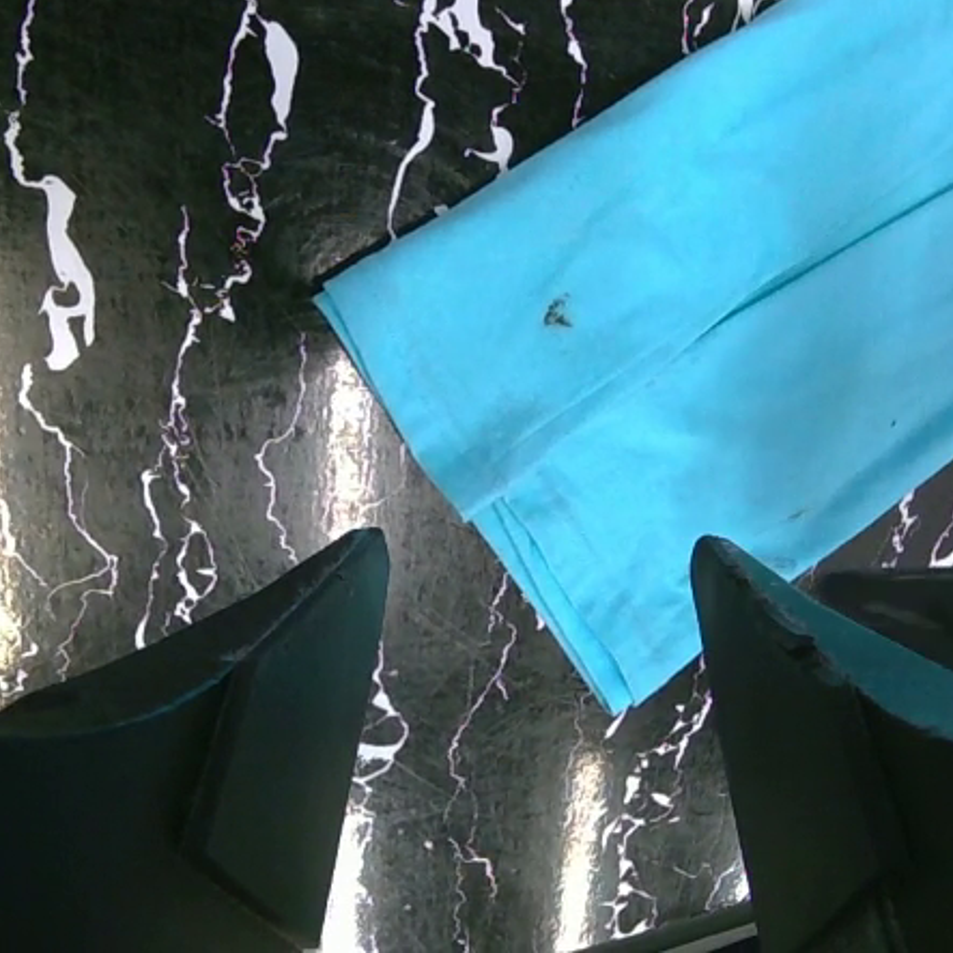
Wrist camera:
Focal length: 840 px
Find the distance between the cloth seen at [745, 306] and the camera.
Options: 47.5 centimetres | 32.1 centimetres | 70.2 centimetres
32.1 centimetres
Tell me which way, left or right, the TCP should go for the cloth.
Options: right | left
right
